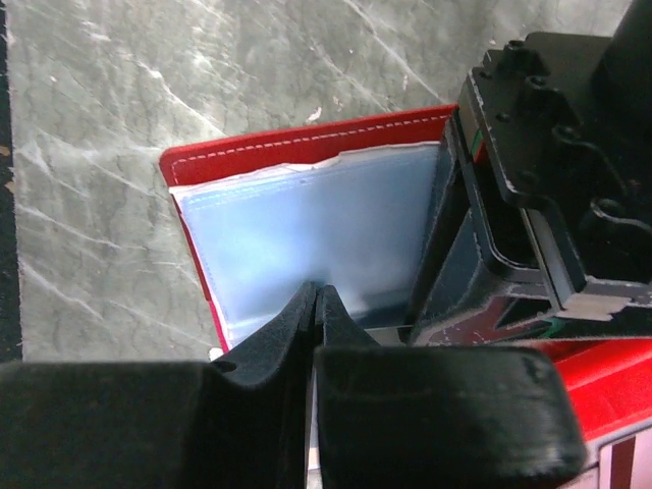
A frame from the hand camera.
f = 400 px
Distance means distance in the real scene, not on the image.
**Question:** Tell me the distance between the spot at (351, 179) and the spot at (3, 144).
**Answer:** They're about 10.8 centimetres apart.

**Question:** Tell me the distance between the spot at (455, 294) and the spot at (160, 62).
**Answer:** They're about 10.7 centimetres apart.

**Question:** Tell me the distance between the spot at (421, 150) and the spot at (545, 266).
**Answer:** They're about 7.1 centimetres apart.

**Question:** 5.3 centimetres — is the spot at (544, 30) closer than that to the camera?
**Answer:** No.

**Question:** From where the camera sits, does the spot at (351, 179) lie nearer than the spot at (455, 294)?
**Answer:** No.

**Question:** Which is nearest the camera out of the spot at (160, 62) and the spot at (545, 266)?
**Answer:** The closer one is the spot at (545, 266).

